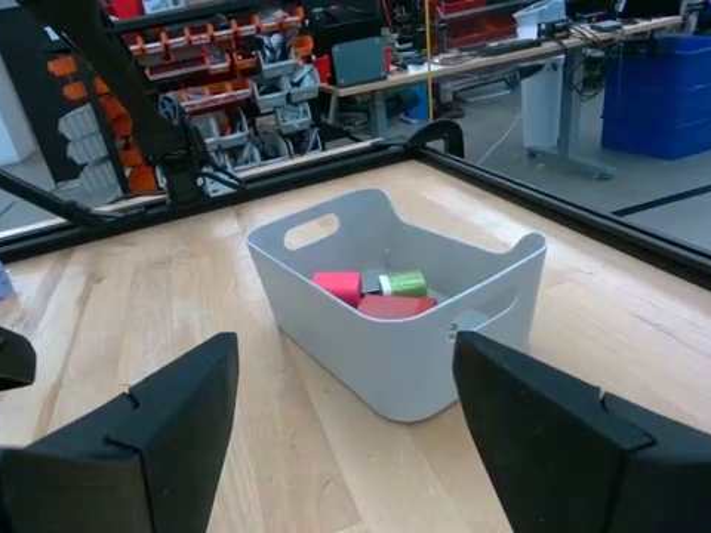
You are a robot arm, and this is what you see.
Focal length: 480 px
you're the gripper. is the smooth matt grey plastic bin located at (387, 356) less than 4 inches from your fingertips? True or false?
=> false
Forward gap along the gripper's axis between gripper tips and the red block located at (341, 283)? Roughly is fine.
=> About 10 inches along the axis.
